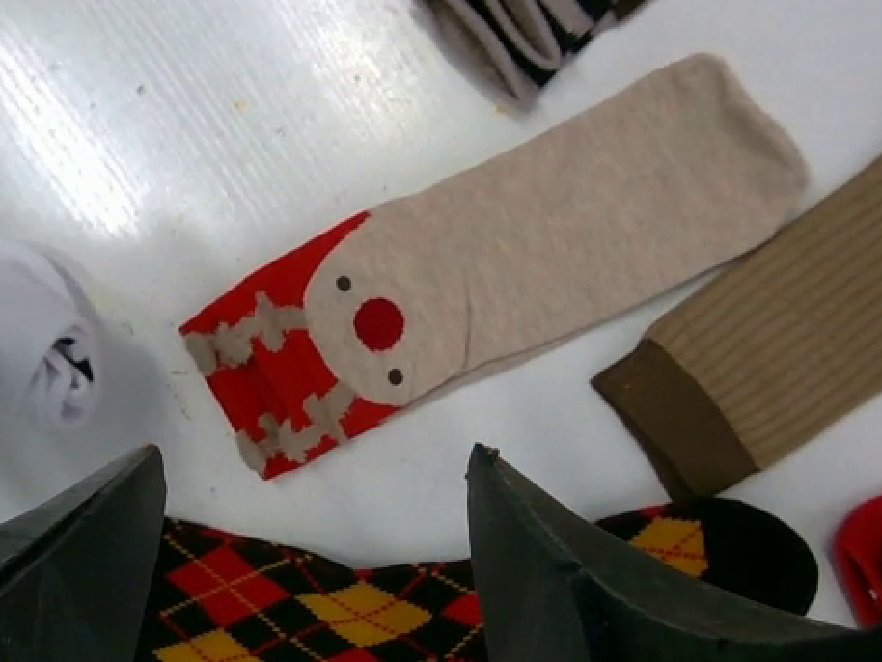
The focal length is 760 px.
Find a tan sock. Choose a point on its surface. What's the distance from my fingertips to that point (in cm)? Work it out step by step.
Where the fingertips would meet: pixel (312, 466), depth ≈ 14.9 cm
Tan sock: pixel (446, 284), depth ≈ 31.1 cm
Forward = object depth - fingertip depth = 31.1 - 14.9 = 16.2 cm
Right of the fingertips ≈ 4.9 cm
Down from the fingertips ≈ -5.4 cm
Total distance = √(forward² + right² + down²) = √(16.2² + 4.9² + (-5.4)²) = 17.8 cm
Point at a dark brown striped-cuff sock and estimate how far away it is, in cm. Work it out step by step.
Position in the image: (828, 317)
Edges: (763, 248), (873, 397)
Span in the image = √((873 - 763)² + (397 - 248)²) = 185 px
Real span ≈ 7.5 cm
Distance from the camera = focal length · real span / span in the image = 760 · 7.5 / 185 = 30.8 cm
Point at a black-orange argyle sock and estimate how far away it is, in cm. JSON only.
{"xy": [249, 618], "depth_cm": 34.4}
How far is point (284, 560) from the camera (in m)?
0.336
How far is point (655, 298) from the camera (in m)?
0.312
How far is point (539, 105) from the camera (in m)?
0.307
